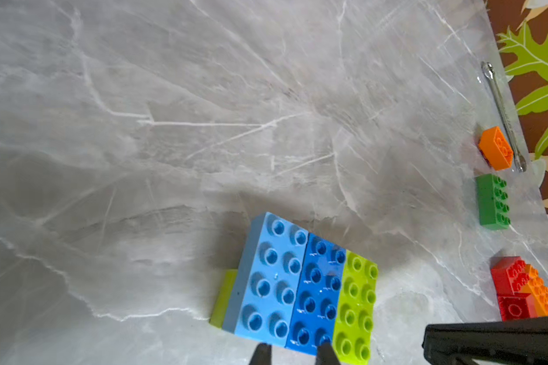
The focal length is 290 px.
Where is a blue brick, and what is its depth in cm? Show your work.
Position in the image: (257, 316)
Opposite edges: (238, 269), (296, 286)
Apparent size = sqrt((296 - 238)**2 + (286 - 269)**2) = 60 px
Physical size ~ 3.4 cm
Depth = focal length * physical size / apparent size = 290 * 3.4 / 60 = 16.4 cm
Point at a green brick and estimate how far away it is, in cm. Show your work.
Position in the image: (493, 209)
Opposite edges: (490, 174), (495, 229)
Apparent size = sqrt((495 - 490)**2 + (229 - 174)**2) = 55 px
Physical size ~ 6.8 cm
Depth = focal length * physical size / apparent size = 290 * 6.8 / 55 = 35.9 cm
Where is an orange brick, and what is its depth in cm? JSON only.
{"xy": [493, 145], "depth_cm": 40.4}
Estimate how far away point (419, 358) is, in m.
0.27
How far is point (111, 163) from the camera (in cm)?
16.5
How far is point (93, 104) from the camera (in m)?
0.17
